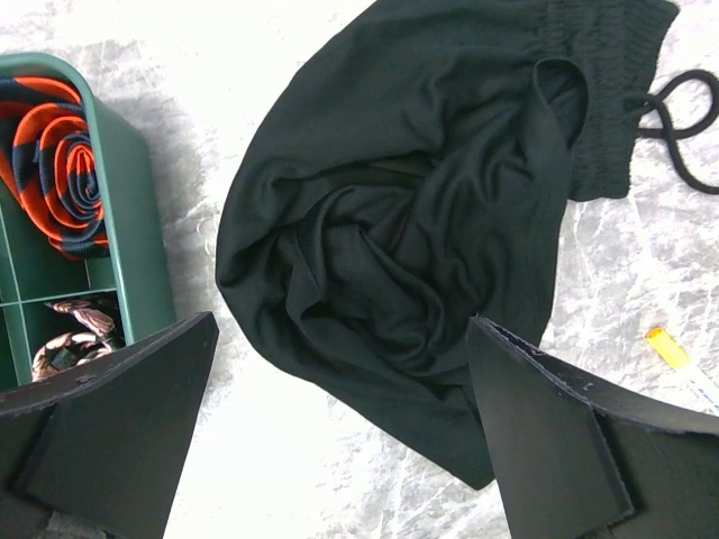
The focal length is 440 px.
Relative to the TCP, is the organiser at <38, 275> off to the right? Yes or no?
no
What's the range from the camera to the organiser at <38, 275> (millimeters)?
247 millimetres
